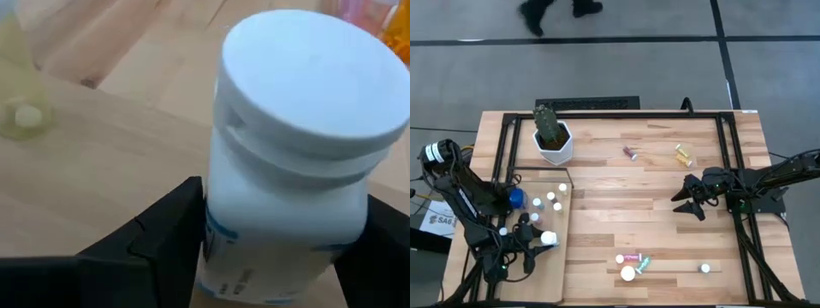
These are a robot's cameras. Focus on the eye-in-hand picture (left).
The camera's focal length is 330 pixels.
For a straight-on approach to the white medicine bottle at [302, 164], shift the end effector zero centimetres to the right and three centimetres up.
